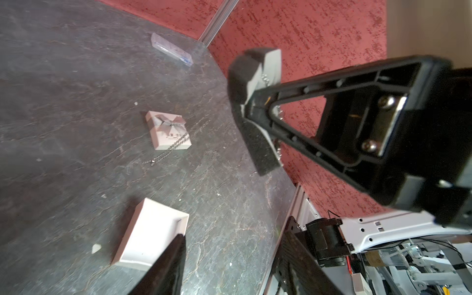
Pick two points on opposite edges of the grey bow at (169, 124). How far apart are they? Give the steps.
Actual size ≈ 6.4 cm
Edge pixels: (152, 123), (184, 126)
Apparent size = sqrt((184 - 152)^2 + (126 - 123)^2) = 32 px
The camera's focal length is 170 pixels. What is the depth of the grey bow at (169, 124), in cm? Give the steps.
Depth = focal length * actual size / apparent size = 170 * 6.4 / 32 = 34.0 cm
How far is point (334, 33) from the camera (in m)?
0.545
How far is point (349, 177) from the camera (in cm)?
9.0
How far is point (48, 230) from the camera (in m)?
0.179
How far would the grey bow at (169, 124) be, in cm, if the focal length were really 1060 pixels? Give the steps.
Depth = focal length * actual size / apparent size = 1060 * 6.4 / 32 = 212.0 cm
